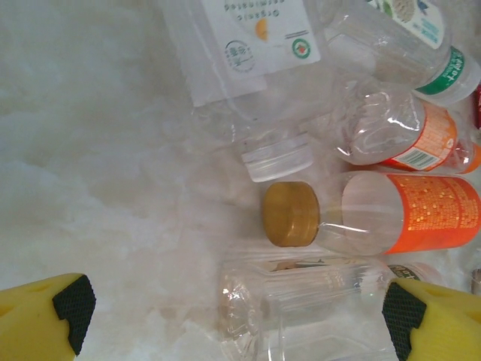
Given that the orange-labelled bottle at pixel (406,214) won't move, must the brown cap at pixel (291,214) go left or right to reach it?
right
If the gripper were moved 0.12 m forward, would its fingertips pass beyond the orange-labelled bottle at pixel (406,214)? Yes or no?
yes
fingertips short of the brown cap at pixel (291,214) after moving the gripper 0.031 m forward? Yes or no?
yes
